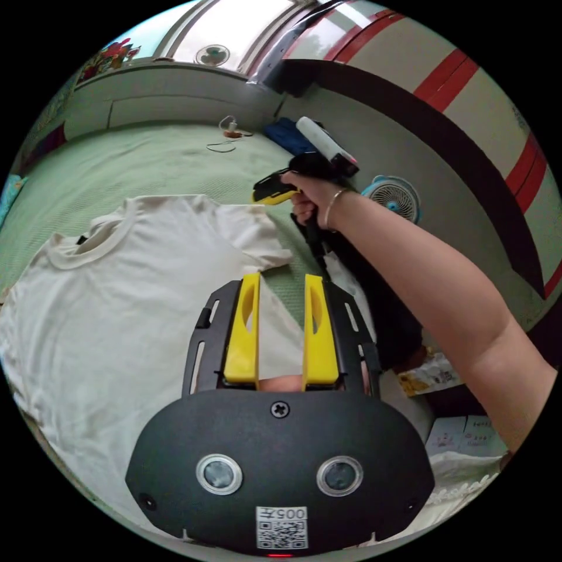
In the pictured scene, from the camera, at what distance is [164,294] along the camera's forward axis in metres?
0.222

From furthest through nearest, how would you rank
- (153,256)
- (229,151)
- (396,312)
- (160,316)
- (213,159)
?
(229,151), (213,159), (396,312), (153,256), (160,316)

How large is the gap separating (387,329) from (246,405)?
0.309 m

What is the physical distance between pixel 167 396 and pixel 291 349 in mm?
212

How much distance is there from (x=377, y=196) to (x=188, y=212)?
853mm

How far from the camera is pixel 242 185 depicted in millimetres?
476

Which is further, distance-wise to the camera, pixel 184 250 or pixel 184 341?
pixel 184 250

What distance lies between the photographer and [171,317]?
21.3cm

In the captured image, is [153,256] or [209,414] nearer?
[209,414]

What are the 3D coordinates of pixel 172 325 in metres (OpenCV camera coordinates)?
(-0.166, 0.060, 0.209)

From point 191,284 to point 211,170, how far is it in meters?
0.466

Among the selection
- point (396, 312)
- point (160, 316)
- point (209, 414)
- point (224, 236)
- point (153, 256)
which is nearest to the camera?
point (209, 414)

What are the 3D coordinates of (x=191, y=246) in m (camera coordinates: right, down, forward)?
(-0.178, -0.076, 0.283)

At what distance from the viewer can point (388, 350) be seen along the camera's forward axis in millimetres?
273

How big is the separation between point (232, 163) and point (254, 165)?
0.113 metres

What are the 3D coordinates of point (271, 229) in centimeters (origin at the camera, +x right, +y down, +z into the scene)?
(-3.2, -14.6, 41.0)

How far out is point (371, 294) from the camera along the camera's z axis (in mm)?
287

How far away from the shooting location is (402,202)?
0.636m

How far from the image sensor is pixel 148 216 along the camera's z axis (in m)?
0.254

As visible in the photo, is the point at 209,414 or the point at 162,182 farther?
the point at 162,182

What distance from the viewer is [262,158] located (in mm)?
734

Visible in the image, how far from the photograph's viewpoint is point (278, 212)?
0.467 m
